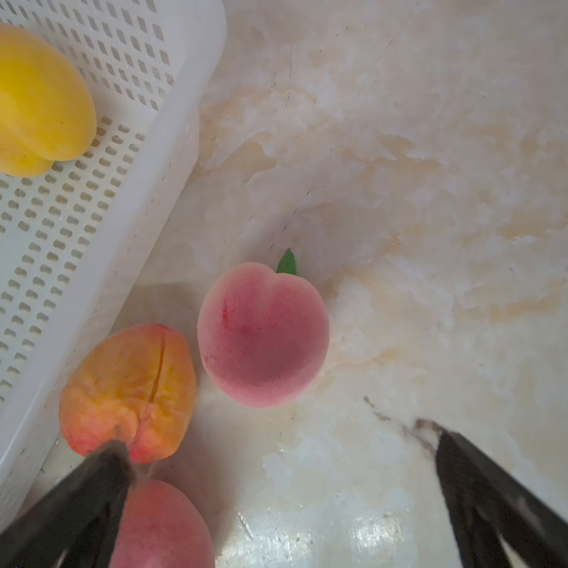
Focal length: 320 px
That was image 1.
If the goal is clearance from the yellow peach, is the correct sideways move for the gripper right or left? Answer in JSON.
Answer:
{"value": "right"}
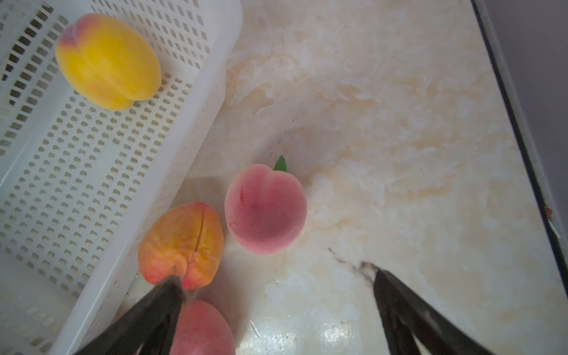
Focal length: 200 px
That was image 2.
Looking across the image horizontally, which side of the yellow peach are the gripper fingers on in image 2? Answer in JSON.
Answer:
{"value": "right"}
